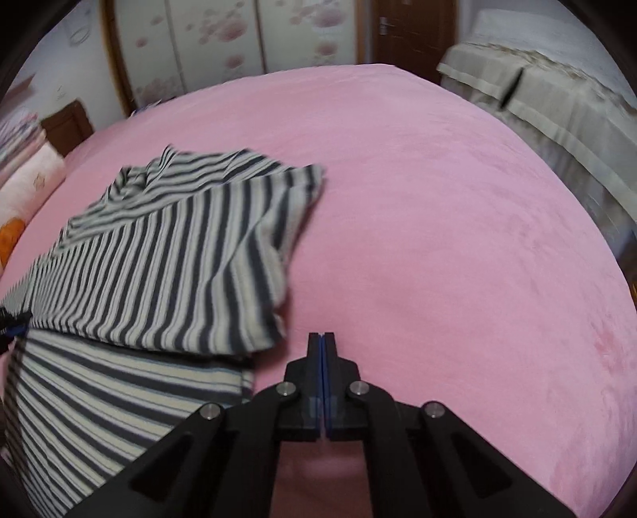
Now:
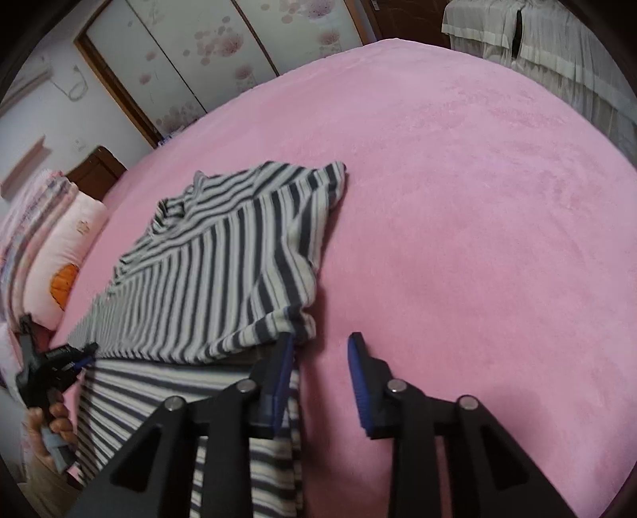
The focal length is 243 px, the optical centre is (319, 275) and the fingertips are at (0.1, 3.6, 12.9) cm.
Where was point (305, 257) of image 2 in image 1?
[277, 253]
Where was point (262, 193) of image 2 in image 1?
[233, 180]
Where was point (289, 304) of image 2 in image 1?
[259, 302]
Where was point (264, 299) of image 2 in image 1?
[229, 292]
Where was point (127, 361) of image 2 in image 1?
[60, 335]
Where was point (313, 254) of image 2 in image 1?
[285, 251]
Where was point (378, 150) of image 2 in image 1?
[360, 163]
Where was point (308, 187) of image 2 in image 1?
[284, 183]
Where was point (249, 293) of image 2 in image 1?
[207, 281]
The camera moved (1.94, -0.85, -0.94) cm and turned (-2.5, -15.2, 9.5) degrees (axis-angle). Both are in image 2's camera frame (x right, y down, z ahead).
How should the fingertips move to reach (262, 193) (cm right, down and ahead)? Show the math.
Same point in image 1: (233, 180)
Lens distortion: too large to triangulate
Depth by eye ≈ 22.9 cm
Right of the camera ≈ -5.7 cm
Down from the camera ≈ -8.1 cm
From the fingertips = (right, down, depth) − fingertips = (-5.7, -8.1, 22.9) − (0.1, 3.6, 12.9) = (-5.8, -11.7, 10.0) cm
Is that point where the fingertips would close? no
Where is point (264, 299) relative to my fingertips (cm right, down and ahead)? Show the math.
Same point in image 1: (229, 292)
Lens distortion: too large to triangulate
Depth by eye ≈ 15.0 cm
Right of the camera ≈ -3.5 cm
Down from the camera ≈ 1.6 cm
From the fingertips = (right, down, depth) − fingertips = (-3.5, 1.6, 15.0) − (0.1, 3.6, 12.9) = (-3.6, -2.0, 2.1) cm
Is that point where the fingertips would close? no
